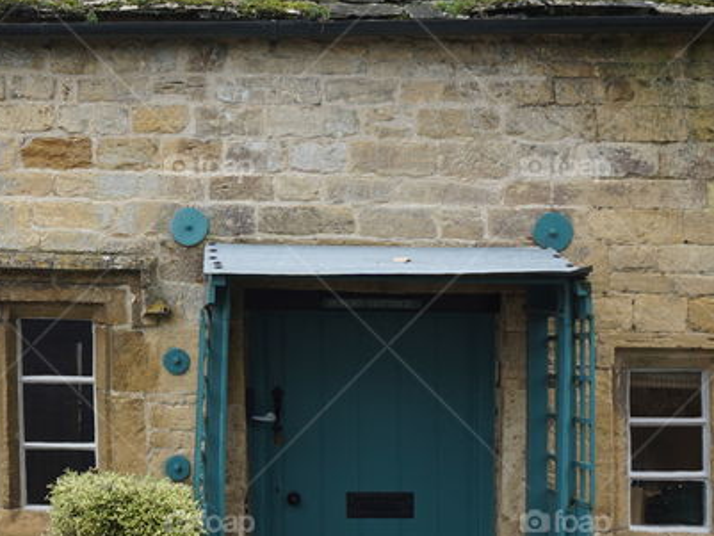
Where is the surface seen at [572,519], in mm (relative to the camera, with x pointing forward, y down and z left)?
(6368, 1289, -1087)

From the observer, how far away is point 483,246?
6.95 metres

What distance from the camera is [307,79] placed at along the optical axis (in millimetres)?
6898

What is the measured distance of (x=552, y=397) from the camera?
6878 millimetres

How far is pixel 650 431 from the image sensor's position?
7.44 m

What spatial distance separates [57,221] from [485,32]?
2.73m

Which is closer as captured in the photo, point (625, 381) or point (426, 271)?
point (426, 271)

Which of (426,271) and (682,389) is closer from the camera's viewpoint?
(426,271)

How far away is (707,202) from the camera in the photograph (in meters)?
7.14

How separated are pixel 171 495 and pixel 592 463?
2053mm

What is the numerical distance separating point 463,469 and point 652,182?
6.57 ft

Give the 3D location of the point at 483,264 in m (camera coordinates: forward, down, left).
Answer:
(6.21, -0.02, -0.64)

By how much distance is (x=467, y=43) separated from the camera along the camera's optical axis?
7002 millimetres

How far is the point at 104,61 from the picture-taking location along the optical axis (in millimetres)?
6755

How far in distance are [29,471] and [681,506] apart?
12.8ft

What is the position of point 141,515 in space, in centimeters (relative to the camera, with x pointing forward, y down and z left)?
(539, 115, 100)

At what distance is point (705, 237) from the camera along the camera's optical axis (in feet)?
23.4

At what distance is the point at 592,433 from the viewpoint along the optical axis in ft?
19.8

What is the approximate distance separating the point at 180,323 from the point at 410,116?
182cm

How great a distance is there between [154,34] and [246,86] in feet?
2.05
